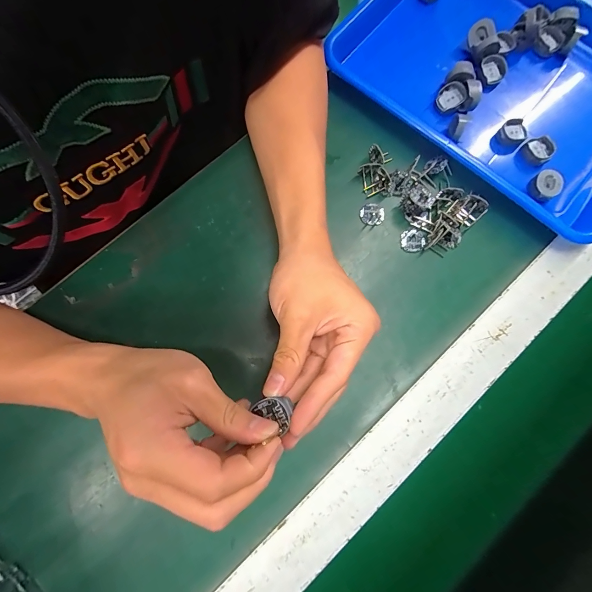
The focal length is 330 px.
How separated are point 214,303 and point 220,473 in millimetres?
170

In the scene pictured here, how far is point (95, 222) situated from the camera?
0.978 feet

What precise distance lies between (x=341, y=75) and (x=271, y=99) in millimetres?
105

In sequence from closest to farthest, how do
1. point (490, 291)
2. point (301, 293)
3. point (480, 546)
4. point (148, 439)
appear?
point (148, 439) < point (301, 293) < point (490, 291) < point (480, 546)

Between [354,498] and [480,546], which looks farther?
[480,546]

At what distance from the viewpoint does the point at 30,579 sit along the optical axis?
267mm

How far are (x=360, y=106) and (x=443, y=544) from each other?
2.090 feet

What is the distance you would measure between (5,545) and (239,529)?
0.190 m

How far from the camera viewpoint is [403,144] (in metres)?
0.355

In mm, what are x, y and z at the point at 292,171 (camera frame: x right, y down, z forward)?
(-3, -101, 269)

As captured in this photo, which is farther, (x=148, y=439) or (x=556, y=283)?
(x=556, y=283)

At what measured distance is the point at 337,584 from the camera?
51.1 cm

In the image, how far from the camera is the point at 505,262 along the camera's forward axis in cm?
32.5

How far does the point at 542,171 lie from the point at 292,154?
25.9 cm

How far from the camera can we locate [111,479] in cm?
28.5

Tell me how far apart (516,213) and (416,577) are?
53.9 cm

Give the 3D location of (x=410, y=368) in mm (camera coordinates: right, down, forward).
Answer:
(107, 68, 308)

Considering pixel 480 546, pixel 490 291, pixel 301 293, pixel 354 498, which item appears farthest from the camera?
pixel 480 546

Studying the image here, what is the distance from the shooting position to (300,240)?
0.243 meters

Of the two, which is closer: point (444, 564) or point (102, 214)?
point (102, 214)

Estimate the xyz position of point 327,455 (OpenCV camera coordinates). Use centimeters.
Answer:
(2.8, 14.1, 29.1)

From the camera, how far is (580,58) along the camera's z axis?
380 millimetres

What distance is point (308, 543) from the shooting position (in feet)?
0.908
